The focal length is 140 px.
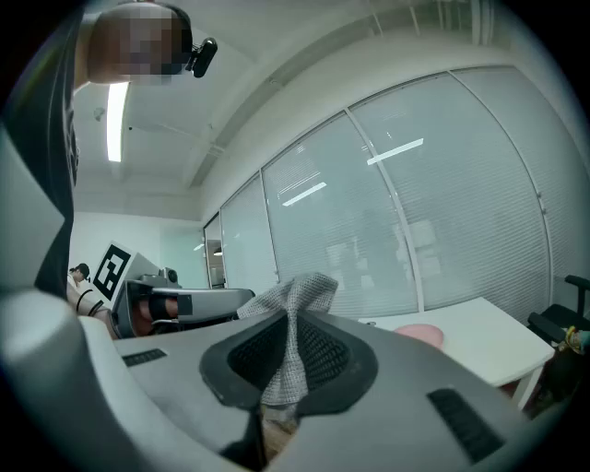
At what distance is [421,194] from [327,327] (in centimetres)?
95.7

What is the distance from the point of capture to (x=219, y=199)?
200.6 centimetres

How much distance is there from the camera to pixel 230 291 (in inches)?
4.95

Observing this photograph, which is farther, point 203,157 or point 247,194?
point 203,157

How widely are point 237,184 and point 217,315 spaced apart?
1.919 meters

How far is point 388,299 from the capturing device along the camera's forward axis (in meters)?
0.725

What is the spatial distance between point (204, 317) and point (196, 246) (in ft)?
8.999

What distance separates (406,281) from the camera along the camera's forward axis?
2.211 feet

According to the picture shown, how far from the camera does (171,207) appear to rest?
6.699ft

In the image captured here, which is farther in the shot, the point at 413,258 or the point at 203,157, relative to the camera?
the point at 203,157

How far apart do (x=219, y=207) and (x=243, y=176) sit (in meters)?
0.687

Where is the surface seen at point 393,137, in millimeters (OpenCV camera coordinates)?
(663, -679, 710)

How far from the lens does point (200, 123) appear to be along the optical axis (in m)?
1.498

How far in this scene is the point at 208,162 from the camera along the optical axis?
224.6cm

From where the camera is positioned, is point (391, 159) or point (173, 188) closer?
point (391, 159)

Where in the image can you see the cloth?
(297, 293)

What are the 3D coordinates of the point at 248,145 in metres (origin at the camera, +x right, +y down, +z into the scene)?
(-0.642, -1.274, 1.658)

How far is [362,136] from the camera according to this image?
83.3 cm
